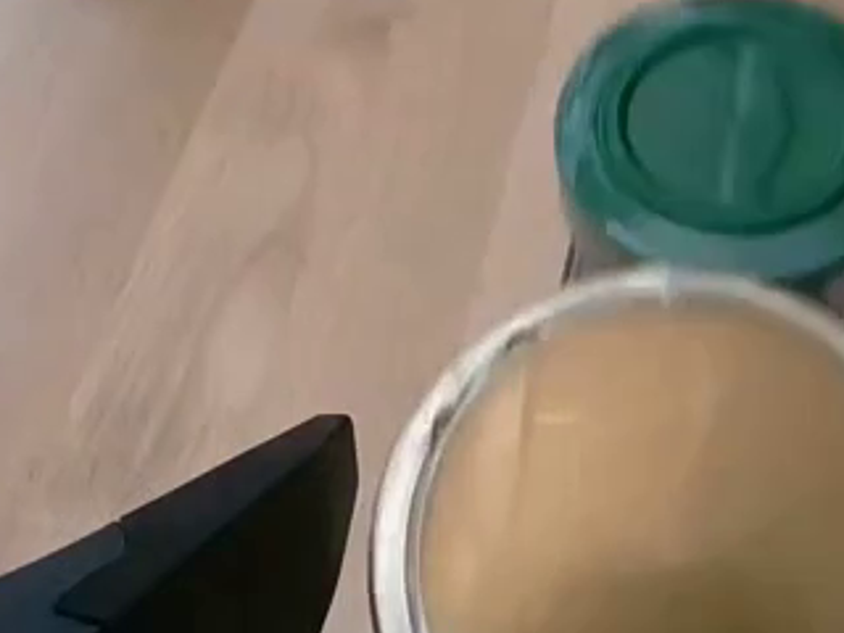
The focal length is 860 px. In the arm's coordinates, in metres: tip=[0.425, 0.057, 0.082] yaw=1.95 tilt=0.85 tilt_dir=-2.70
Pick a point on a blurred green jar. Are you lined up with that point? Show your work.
Blurred green jar: pixel (737, 133)
Where the gripper would land if it went straight down: (618, 465)
Error right in the picture ≈ 0.015 m
Error up in the picture ≈ 0.033 m
Picture right, in the arm's axes = (cos(yaw), sin(yaw)) = (cos(1.95), sin(1.95)) = (-0.370, 0.929)
Picture up, in the arm's axes = (-sin(yaw), cos(yaw)) = (-0.929, -0.370)
Move = error right × picture right + error up × picture up = 0.015 × (-0.370, 0.929) + 0.033 × (-0.929, -0.370) = (-0.036, 0.002) m
Goal = tip + move = (0.425, 0.057) + (-0.036, 0.002) = (0.389, 0.059) m
Length of the move = √((-0.036)² + 0.002²) = 0.036 m
Lined up (within 0.02 m)? 0.036 ≥ 0.02, so no
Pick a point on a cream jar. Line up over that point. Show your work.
Cream jar: pixel (679, 534)
Where the gripper would land if it went straight down: (618, 465)
Error right in the picture ≈ 0.005 m
Error up in the picture ≈ -0.015 m
Picture right, in the arm's axes = (cos(yaw), sin(yaw)) = (cos(1.95), sin(1.95)) = (-0.370, 0.929)
Picture up, in the arm's axes = (-sin(yaw), cos(yaw)) = (-0.929, -0.370)
Move = error right × picture right + error up × picture up = 0.005 × (-0.370, 0.929) + (-0.015) × (-0.929, -0.370) = (0.012, 0.010) m
Goal = tip + move = (0.425, 0.057) + (0.012, 0.010) = (0.437, 0.067) m
Length of the move = √(0.012² + 0.010²) = 0.016 m
Lined up before moving (within 0.02 m)? 0.016 < 0.02, so yes
